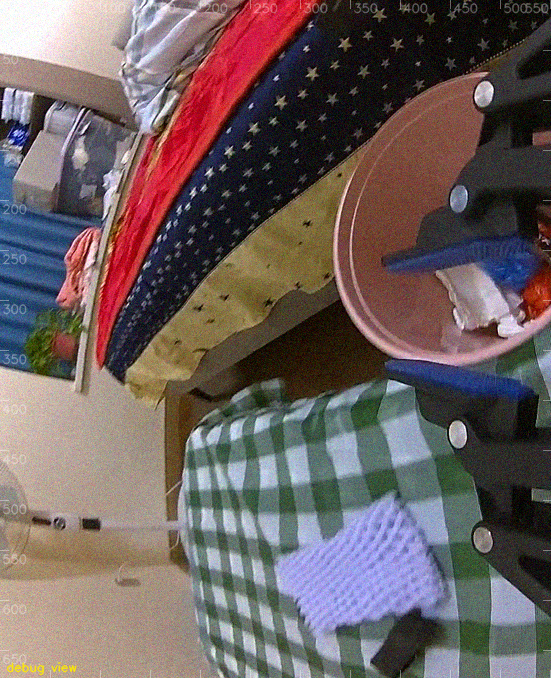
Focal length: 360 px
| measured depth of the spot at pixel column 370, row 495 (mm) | 232 |
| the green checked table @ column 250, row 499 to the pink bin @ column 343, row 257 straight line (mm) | 264 |
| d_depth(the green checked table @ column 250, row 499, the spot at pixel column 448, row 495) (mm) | 167 |
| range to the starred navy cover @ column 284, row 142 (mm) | 306 |
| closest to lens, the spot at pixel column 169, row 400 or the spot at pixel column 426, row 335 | spot at pixel column 426, row 335 |
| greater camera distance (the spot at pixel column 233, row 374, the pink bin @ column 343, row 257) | spot at pixel column 233, row 374 |
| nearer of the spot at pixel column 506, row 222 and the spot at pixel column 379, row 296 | spot at pixel column 506, row 222 |
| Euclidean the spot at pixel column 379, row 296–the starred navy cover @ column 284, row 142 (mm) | 176 |
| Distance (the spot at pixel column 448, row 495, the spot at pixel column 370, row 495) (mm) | 64 |
